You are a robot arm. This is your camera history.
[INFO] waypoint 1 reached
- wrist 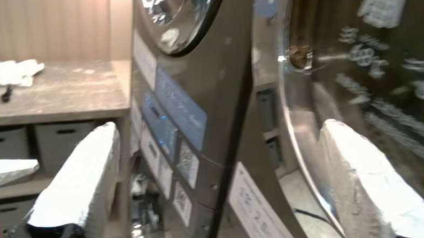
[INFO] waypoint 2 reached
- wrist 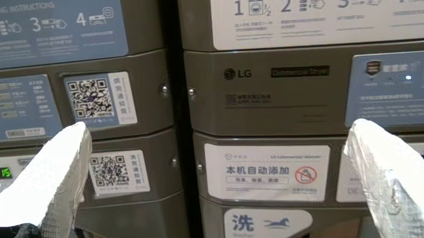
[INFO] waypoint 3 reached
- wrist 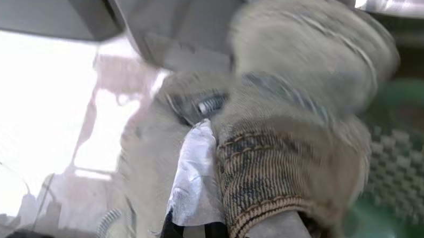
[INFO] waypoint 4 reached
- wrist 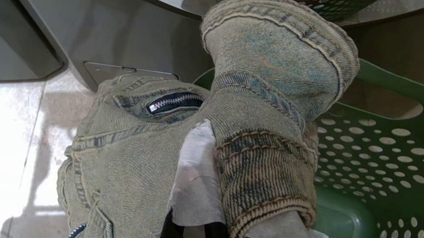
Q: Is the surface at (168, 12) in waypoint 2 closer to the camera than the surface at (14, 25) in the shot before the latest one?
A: Yep
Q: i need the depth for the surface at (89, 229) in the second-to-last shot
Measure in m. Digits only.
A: 0.62
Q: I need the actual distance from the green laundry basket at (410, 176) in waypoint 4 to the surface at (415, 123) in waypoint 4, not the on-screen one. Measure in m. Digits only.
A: 0.12
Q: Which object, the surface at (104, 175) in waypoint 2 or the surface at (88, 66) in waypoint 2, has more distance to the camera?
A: surface at (104, 175) in waypoint 2
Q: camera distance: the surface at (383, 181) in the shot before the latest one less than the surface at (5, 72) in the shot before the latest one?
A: Yep
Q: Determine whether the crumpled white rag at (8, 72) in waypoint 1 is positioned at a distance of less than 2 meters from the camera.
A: Yep
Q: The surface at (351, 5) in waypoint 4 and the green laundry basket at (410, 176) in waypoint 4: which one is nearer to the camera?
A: surface at (351, 5) in waypoint 4
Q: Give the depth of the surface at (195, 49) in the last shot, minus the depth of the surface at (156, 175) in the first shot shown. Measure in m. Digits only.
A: -0.53
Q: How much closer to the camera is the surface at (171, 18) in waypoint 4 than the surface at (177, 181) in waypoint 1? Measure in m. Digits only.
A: 0.46
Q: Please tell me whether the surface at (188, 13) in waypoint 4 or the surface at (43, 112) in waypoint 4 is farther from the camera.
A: surface at (43, 112) in waypoint 4
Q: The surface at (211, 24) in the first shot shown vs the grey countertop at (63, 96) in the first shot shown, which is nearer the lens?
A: surface at (211, 24) in the first shot shown
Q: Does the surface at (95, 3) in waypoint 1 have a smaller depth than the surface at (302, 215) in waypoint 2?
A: Nope
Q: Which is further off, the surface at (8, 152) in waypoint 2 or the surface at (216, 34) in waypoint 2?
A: surface at (8, 152) in waypoint 2
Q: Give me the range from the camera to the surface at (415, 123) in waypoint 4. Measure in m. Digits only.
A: 0.39
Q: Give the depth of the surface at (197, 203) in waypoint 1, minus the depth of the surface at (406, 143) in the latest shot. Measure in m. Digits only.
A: 0.38
